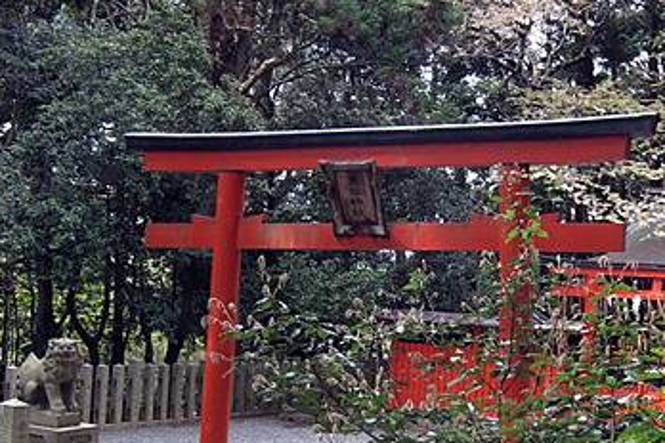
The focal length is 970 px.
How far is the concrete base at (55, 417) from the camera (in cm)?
622.7
